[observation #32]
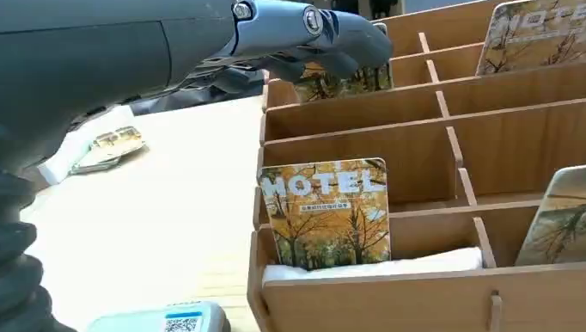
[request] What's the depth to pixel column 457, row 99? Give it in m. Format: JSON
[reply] {"result_m": 0.202}
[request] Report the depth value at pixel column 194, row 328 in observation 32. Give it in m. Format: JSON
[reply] {"result_m": 0.199}
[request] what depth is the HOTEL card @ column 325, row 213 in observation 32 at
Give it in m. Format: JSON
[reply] {"result_m": 0.165}
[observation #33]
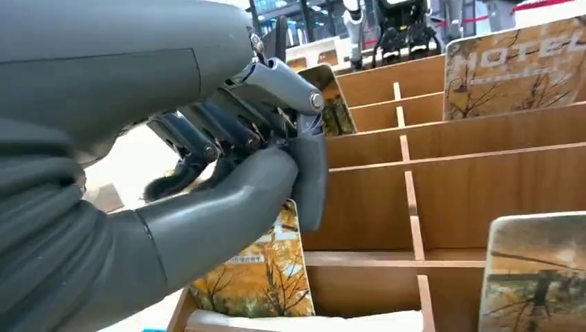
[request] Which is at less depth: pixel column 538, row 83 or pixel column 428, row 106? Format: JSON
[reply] {"result": "pixel column 538, row 83"}
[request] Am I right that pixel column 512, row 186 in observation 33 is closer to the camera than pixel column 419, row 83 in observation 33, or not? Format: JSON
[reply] {"result": true}
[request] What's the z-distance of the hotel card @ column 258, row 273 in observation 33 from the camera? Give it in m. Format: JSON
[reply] {"result_m": 0.127}
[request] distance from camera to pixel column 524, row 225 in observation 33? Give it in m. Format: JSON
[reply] {"result_m": 0.072}
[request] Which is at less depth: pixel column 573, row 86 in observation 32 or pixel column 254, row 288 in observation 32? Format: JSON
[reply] {"result": "pixel column 254, row 288 in observation 32"}
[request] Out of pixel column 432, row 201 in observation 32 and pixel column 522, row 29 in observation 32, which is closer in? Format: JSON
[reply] {"result": "pixel column 522, row 29 in observation 32"}
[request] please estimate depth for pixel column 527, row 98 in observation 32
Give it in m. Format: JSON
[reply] {"result_m": 0.197}
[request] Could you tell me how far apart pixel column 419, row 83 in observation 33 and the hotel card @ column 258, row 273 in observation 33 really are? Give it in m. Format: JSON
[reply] {"result_m": 0.152}
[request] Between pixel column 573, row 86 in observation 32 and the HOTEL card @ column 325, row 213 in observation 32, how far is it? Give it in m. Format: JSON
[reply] {"result_m": 0.147}
